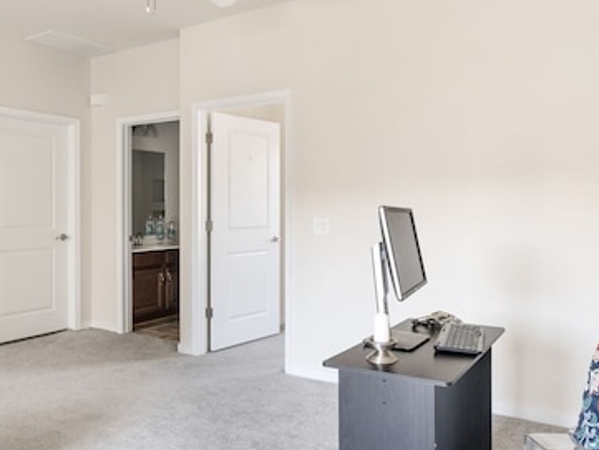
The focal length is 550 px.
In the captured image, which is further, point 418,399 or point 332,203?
point 332,203

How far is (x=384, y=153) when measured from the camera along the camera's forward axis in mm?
3527

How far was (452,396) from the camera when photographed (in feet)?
6.83

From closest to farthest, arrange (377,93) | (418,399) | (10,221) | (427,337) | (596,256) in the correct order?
1. (418,399)
2. (427,337)
3. (596,256)
4. (377,93)
5. (10,221)

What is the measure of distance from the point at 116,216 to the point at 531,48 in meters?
3.80

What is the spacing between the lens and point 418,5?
338 centimetres

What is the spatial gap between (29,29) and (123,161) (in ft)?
4.48

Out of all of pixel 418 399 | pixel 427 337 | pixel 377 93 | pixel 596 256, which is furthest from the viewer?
pixel 377 93

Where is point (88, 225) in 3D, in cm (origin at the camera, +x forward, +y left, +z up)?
(538, 206, 0)

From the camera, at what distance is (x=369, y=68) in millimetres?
3556

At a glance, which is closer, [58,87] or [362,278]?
[362,278]

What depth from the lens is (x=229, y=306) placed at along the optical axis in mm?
4695

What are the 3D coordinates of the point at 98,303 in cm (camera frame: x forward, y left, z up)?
(538, 196, -76)

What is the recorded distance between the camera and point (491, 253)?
10.5 ft

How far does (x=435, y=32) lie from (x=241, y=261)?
8.06 ft

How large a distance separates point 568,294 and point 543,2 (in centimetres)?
160

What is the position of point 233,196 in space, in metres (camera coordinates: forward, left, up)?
(4.67, 0.56, 0.24)

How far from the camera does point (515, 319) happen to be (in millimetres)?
3144

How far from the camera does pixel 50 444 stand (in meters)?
2.80

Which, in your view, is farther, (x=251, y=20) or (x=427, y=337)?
(x=251, y=20)

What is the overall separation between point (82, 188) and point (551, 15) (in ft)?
14.0

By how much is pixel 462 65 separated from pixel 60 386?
10.8 feet

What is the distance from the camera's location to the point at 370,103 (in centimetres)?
356
